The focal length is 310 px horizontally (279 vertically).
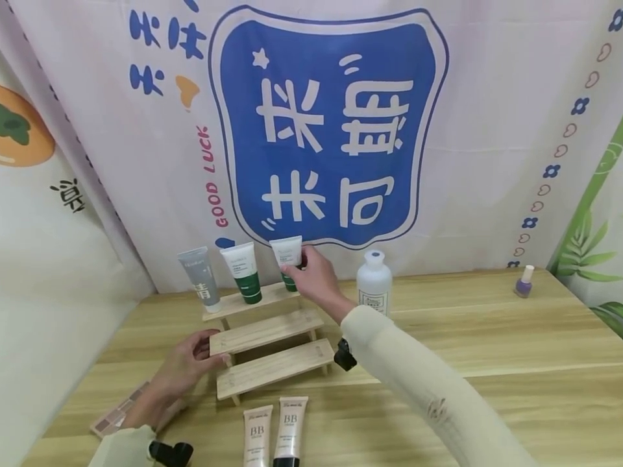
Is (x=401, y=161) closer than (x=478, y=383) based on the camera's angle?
No

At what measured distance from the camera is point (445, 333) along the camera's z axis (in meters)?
0.604

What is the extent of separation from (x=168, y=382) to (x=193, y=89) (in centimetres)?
50.5

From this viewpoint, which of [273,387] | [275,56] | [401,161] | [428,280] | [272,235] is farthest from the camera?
[428,280]

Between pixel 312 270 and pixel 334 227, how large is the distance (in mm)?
194

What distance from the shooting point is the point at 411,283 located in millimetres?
766

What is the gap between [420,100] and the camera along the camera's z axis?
0.545 meters

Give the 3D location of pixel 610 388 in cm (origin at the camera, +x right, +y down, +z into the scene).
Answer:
(47.2, 27.3, 46.3)

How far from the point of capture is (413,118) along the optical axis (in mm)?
559

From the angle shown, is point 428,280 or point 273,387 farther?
point 428,280

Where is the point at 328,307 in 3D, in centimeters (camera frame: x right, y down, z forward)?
(2.6, 12.1, 45.7)

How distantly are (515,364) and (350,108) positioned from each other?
556 millimetres

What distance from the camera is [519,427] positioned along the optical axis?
440mm

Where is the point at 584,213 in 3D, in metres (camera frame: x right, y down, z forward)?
(0.595, -0.048, 0.645)

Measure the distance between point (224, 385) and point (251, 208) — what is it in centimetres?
36.0

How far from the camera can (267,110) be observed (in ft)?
1.817

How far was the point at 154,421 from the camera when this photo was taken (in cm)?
44.1

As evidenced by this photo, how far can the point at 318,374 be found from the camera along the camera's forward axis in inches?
21.75

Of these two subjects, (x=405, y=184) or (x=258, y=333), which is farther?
(x=405, y=184)

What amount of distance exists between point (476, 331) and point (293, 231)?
17.05 inches

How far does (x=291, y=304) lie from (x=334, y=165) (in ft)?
1.046

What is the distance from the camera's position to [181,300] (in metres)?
0.774

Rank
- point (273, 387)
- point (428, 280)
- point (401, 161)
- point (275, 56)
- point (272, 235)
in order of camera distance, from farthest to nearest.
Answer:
point (428, 280) > point (272, 235) > point (401, 161) > point (273, 387) > point (275, 56)
